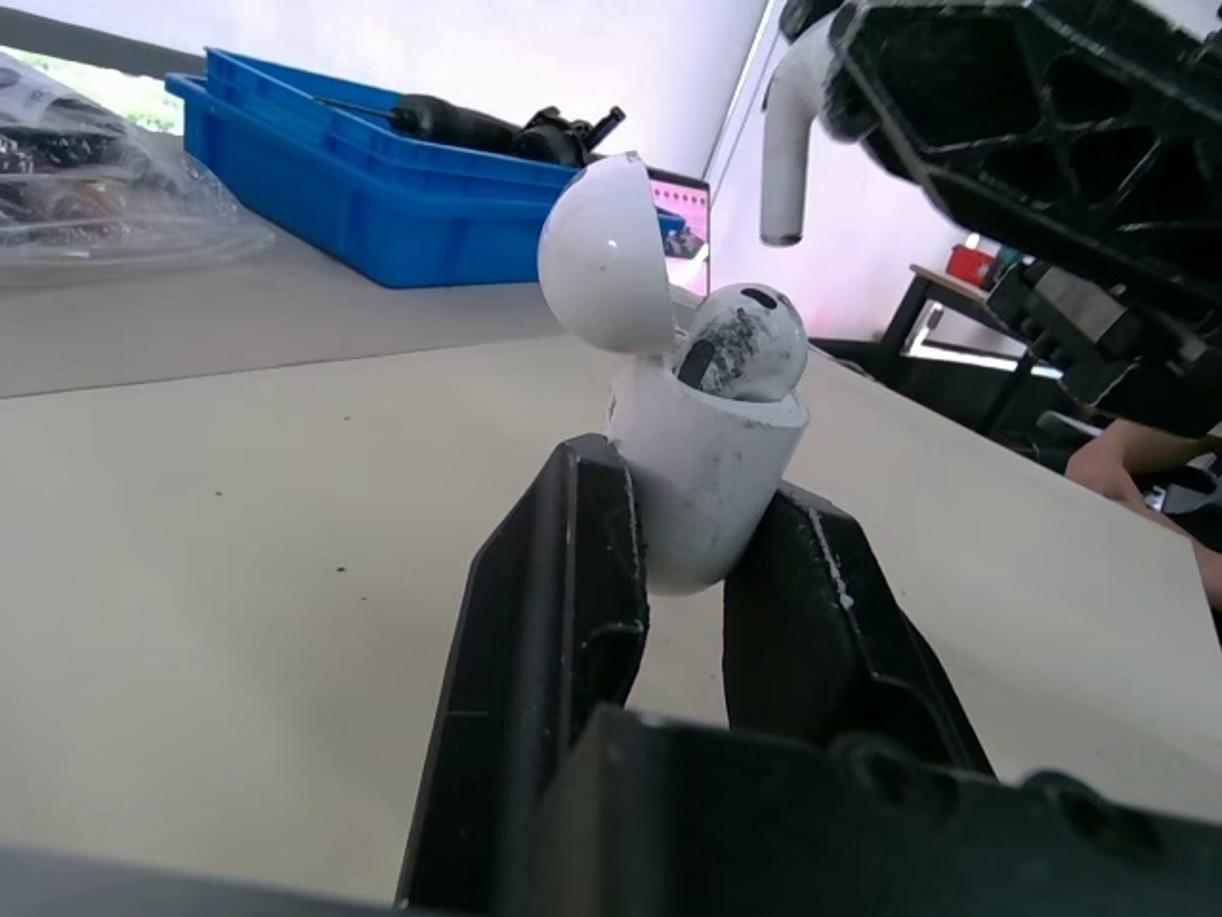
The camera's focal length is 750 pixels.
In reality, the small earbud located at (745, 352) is 1.2 cm wide.
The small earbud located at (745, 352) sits 7.8 cm from the camera.
